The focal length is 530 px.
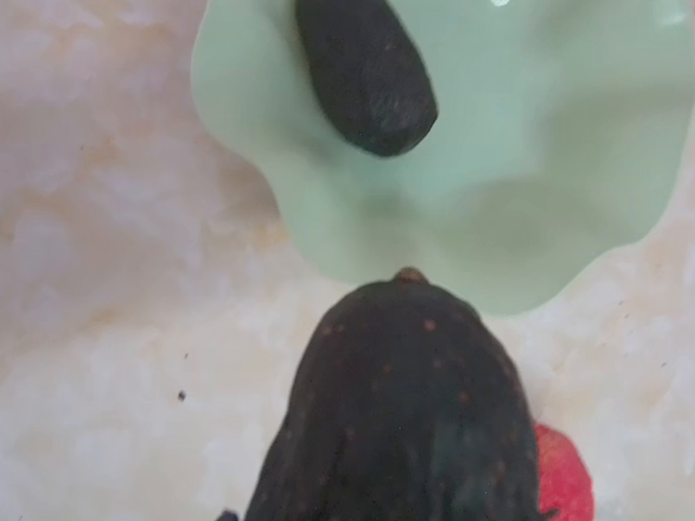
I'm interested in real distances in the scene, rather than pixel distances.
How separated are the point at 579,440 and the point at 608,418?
0.064 feet

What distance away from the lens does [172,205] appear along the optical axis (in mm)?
261

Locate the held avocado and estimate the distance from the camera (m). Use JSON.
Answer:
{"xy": [400, 422], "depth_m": 0.081}

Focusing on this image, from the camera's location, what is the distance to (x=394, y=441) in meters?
0.080

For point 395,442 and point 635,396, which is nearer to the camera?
point 395,442

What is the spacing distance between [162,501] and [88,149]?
15.5 centimetres

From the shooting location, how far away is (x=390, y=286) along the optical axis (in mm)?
98

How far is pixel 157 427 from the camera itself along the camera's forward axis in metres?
0.248

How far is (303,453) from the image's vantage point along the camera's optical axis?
8.3cm

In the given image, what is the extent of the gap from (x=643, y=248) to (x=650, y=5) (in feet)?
0.392

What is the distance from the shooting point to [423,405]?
0.269ft

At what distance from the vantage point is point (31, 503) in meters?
0.238

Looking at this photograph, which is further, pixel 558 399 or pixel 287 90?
pixel 558 399

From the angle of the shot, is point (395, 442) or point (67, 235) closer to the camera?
point (395, 442)

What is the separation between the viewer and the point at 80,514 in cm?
24.0

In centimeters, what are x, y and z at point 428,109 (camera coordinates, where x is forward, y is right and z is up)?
(23.9, 3.8, 6.4)

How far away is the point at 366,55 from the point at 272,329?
125 mm

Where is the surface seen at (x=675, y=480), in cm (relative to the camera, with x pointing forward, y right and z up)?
(27.4, 17.2, -10.7)
